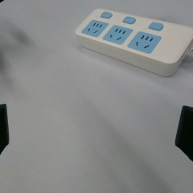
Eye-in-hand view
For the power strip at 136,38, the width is 7 cm.
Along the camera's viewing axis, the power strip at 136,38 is 24 cm out.
